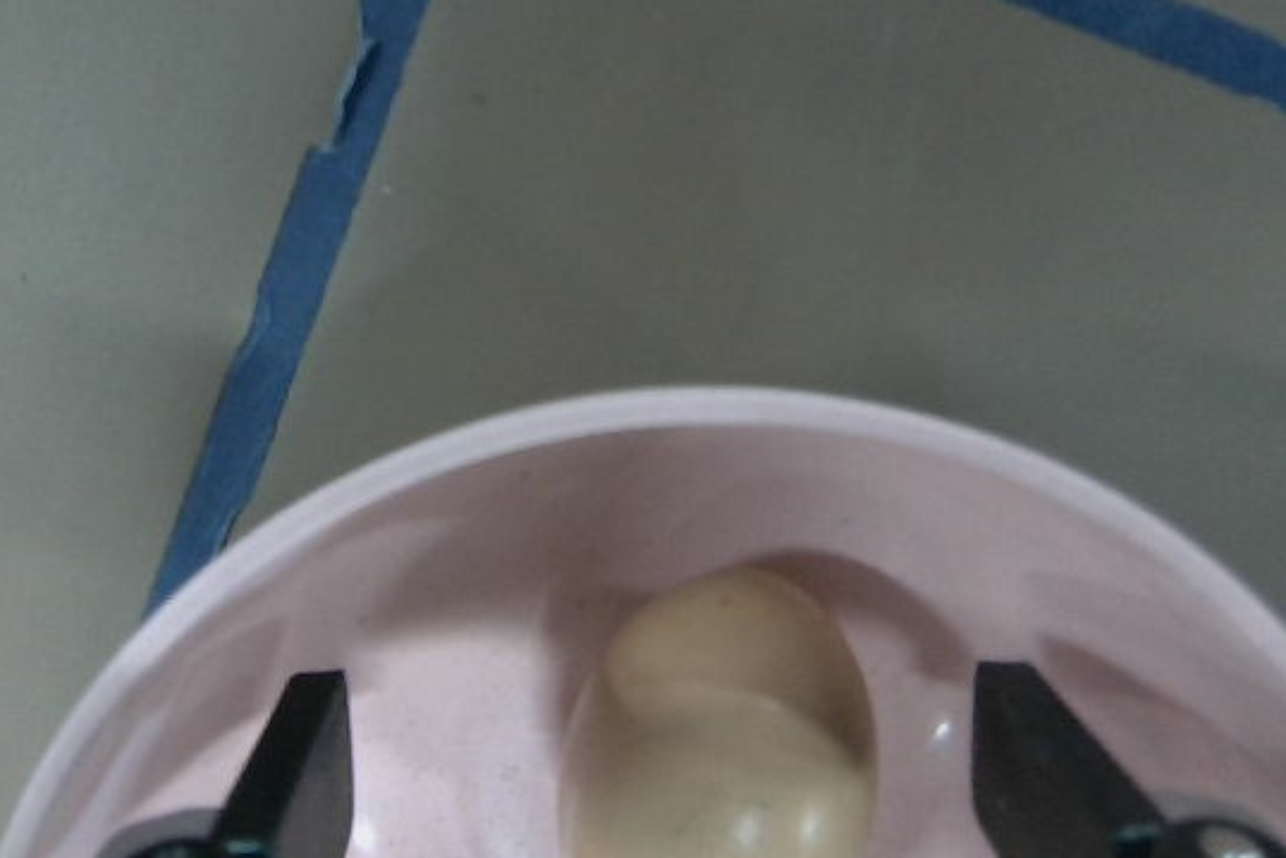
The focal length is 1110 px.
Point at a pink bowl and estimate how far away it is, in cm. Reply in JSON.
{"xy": [464, 541], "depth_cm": 16.5}
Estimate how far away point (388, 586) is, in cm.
16.5
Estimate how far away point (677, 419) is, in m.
0.167
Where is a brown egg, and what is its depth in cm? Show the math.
Pixel: (718, 734)
Edge pixels: (574, 721), (871, 721)
Size in the image = 871 - 574 = 297 px
Real size ~ 4.0 cm
Depth = focal length * real size / size in the image = 1110 * 4.0 / 297 = 14.9 cm
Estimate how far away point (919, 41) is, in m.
0.169
